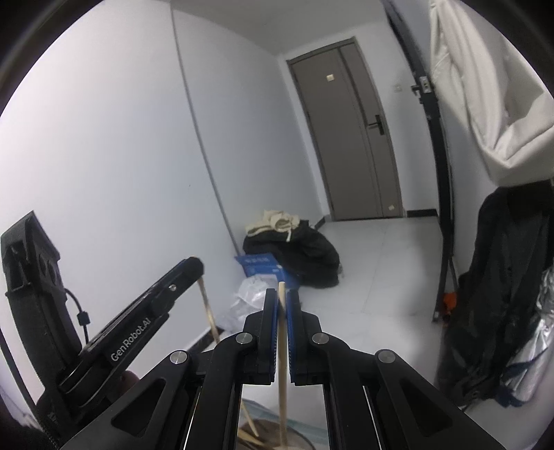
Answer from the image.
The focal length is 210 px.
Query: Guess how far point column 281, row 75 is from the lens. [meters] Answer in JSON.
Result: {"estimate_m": 1.85}
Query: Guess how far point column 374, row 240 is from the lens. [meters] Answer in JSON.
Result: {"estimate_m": 1.75}
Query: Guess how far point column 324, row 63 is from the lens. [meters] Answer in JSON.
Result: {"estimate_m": 1.65}
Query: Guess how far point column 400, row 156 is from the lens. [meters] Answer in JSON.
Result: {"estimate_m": 1.77}
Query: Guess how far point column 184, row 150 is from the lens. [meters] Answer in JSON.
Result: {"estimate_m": 1.00}
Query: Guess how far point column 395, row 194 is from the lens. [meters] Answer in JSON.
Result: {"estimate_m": 1.98}
